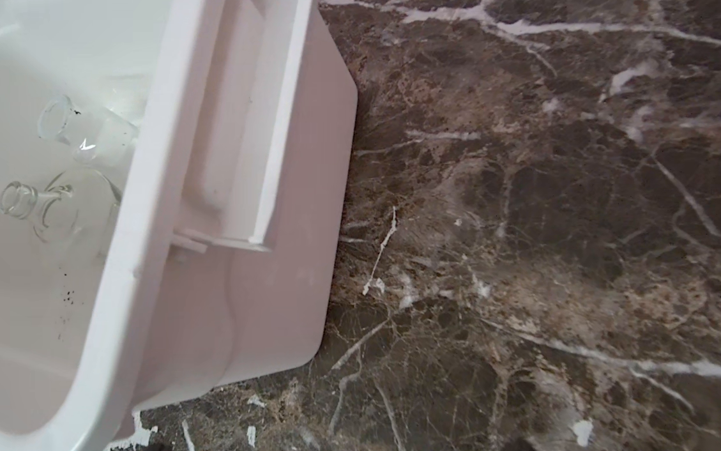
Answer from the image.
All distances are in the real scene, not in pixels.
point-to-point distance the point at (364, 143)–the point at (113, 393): 9 in
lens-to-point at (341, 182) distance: 11 in
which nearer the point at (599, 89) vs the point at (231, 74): the point at (231, 74)
